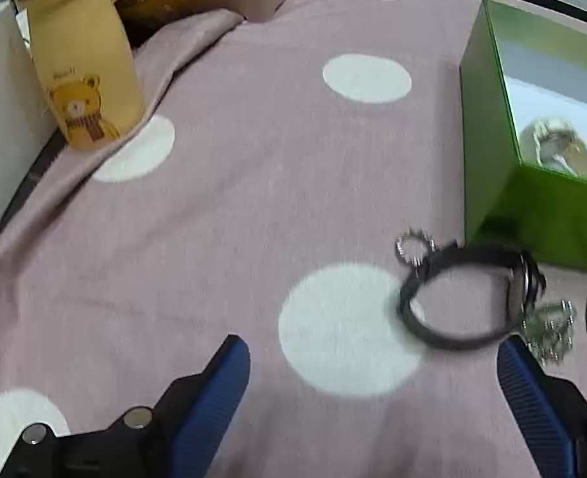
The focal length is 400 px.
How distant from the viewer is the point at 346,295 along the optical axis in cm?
19.4

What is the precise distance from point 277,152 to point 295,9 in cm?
21.4

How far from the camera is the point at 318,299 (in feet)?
0.636

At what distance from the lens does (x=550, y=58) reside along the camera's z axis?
26.7cm

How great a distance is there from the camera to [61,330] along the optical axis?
0.184 metres

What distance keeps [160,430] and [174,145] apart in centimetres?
21.1

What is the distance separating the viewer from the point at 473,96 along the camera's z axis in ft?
0.793

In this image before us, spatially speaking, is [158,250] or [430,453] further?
[158,250]

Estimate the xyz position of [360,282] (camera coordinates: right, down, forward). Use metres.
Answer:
(0.034, 0.022, 0.198)

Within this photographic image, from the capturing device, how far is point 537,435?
0.234ft

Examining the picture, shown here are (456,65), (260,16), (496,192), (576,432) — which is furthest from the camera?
(260,16)

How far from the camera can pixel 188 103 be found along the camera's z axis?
0.277 m

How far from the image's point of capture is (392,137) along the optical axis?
25.6cm

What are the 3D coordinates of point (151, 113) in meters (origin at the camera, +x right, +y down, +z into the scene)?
(-0.109, -0.091, 0.273)

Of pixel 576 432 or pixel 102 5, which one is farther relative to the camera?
pixel 102 5

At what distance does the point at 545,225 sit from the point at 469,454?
0.397 ft

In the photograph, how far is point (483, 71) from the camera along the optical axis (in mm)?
218

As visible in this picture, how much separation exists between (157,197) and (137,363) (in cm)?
10.0

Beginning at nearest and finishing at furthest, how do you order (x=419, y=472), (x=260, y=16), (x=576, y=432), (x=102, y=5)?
(x=576, y=432) < (x=419, y=472) < (x=102, y=5) < (x=260, y=16)

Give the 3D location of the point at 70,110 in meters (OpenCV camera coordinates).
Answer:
(-0.152, -0.082, 0.223)

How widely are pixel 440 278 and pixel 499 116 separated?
0.092 meters

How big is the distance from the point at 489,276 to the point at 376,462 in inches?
4.60

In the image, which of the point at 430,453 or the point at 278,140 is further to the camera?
the point at 278,140
